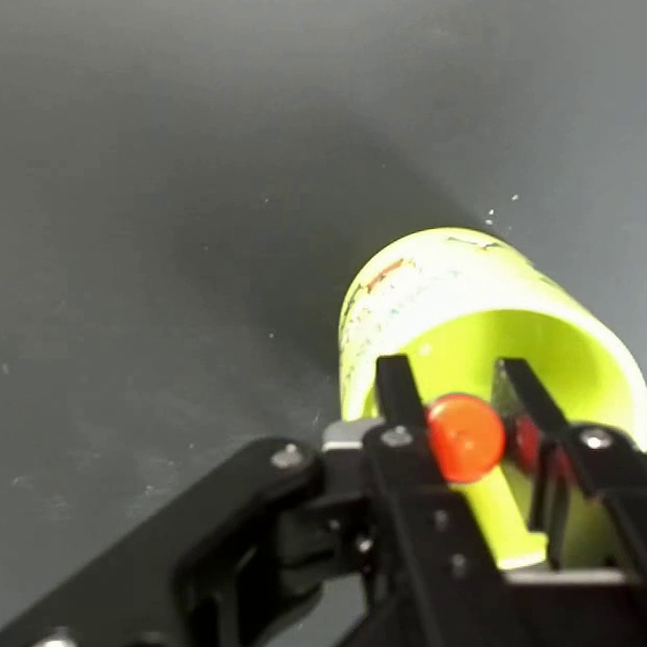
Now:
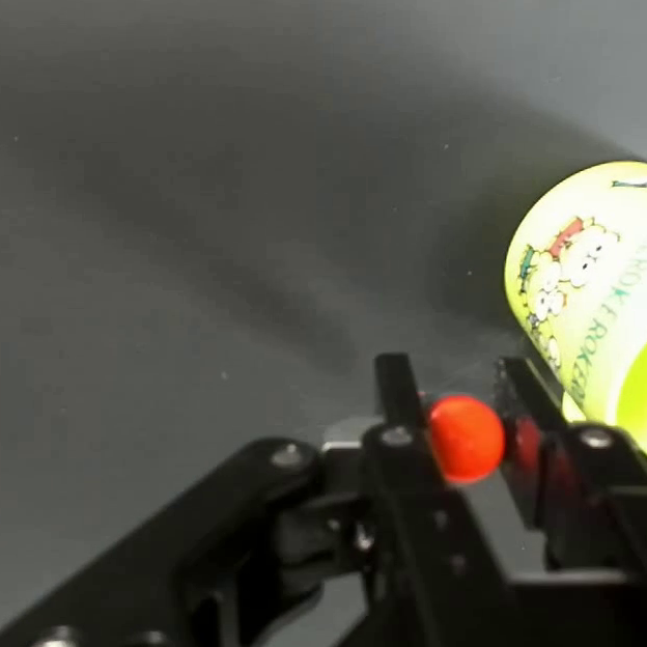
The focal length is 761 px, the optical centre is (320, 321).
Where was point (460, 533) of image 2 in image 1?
on the gripper
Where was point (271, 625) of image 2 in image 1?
on the gripper
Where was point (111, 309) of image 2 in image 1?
out of view
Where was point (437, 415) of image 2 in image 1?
on the gripper
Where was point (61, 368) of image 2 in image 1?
out of view
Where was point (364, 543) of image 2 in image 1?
on the gripper
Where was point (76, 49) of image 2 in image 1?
out of view
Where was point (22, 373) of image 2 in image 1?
out of view
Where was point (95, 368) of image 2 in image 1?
out of view
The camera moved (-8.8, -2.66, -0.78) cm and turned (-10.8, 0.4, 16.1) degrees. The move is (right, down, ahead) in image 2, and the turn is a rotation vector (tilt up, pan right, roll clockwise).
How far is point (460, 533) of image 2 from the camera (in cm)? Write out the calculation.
Match in image 1: it moves with the camera, so can't triangulate
Estimated depth ≈ 9.5 cm
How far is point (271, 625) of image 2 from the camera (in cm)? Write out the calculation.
Match in image 1: it moves with the camera, so can't triangulate
Estimated depth ≈ 12.0 cm
